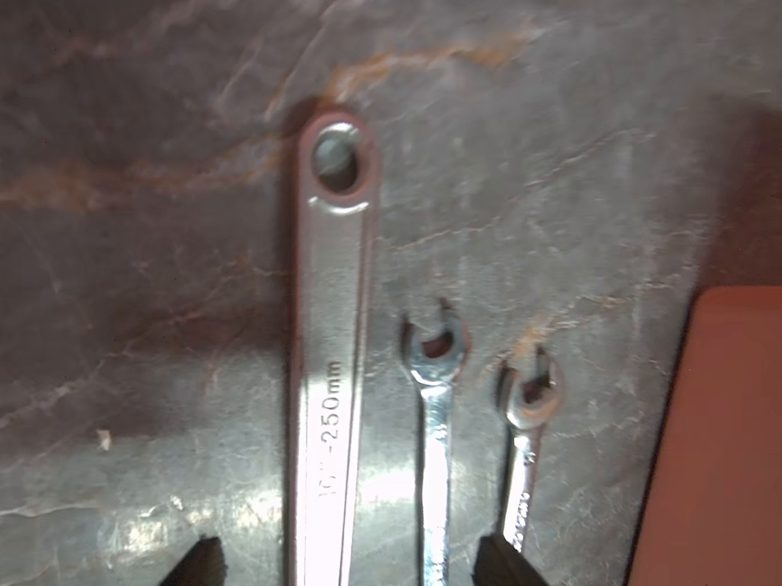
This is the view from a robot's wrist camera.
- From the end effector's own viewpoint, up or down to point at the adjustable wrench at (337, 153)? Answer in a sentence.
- Seen from the hand camera, aiming at the adjustable wrench at (337, 153) calls for a shift up.
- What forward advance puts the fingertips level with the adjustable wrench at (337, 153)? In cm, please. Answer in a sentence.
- The axial distance from the jaws to the adjustable wrench at (337, 153) is 6.9 cm.
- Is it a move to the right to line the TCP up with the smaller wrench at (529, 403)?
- yep
